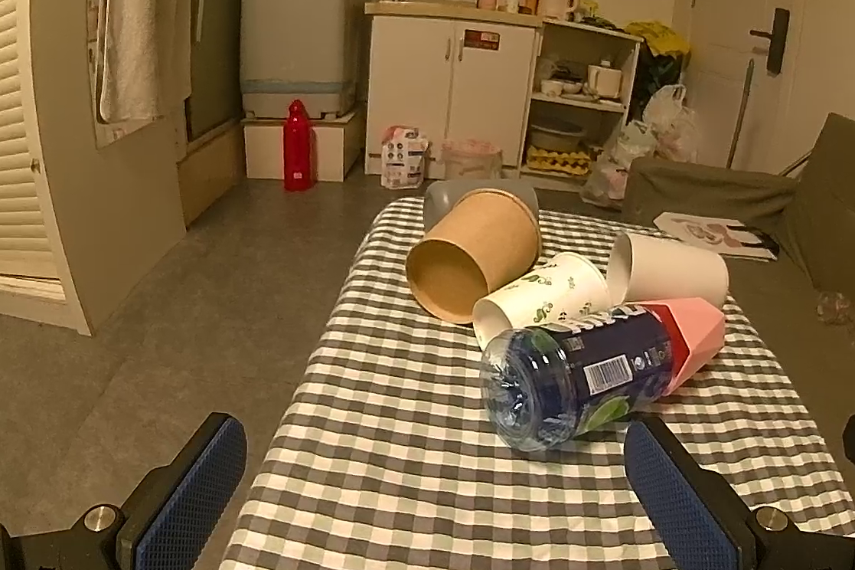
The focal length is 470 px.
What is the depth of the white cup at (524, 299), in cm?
32.8
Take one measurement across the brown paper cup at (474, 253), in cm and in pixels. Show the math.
Actual size ≈ 11.7 cm
Edge pixels: (422, 306), (524, 204)
Size in pixels = sqrt((524 - 422)^2 + (306 - 204)^2) = 144 px
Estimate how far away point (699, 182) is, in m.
1.127
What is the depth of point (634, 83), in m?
1.897
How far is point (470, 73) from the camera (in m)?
1.843
